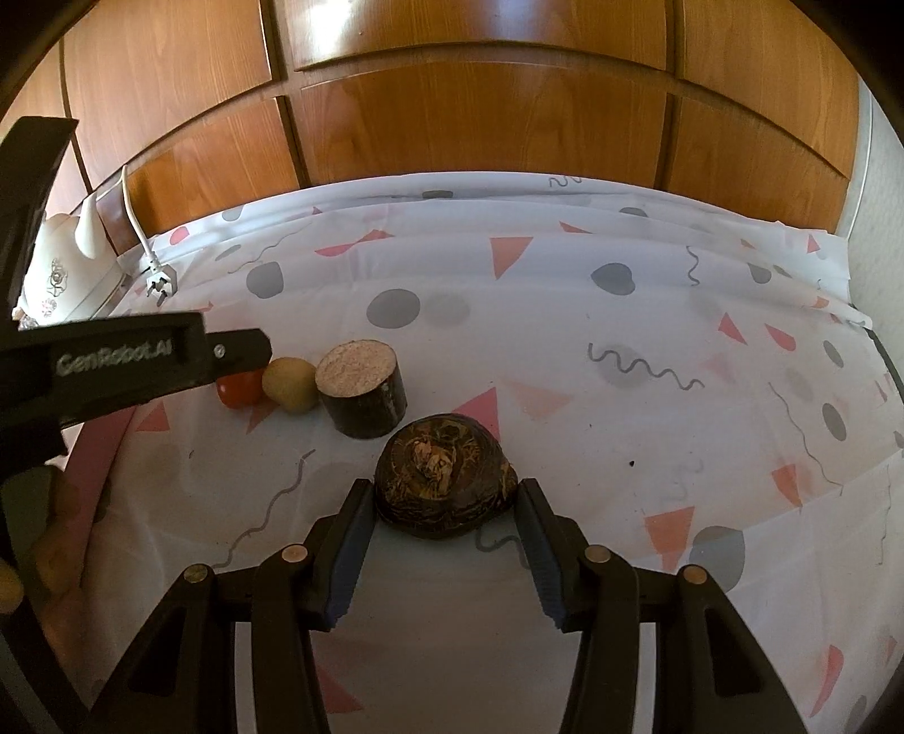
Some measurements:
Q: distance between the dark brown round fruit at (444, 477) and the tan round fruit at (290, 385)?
0.082 m.
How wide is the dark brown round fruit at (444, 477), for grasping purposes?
0.046 m.
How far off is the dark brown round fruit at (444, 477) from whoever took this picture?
0.102 m.
